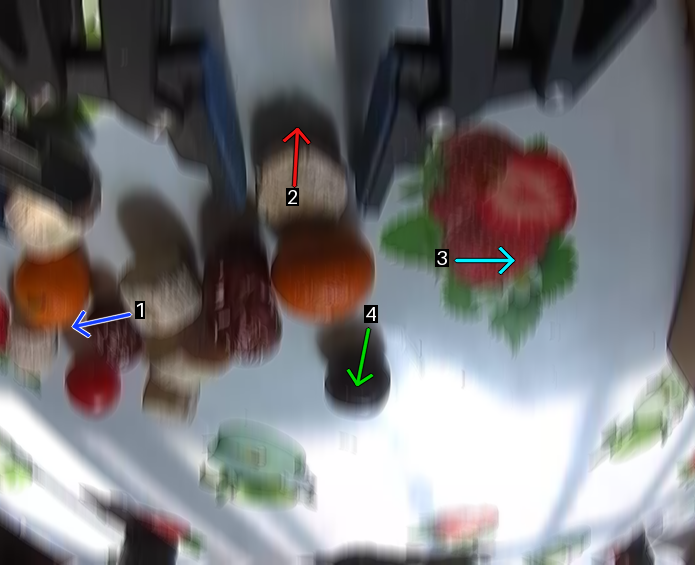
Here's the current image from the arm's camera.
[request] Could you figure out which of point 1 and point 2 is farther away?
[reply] point 1
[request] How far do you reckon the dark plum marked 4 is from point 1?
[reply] 13.6 cm
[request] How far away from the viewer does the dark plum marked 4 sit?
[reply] 15.5 cm
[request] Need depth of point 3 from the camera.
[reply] 14.4 cm
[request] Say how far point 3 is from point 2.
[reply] 9.0 cm
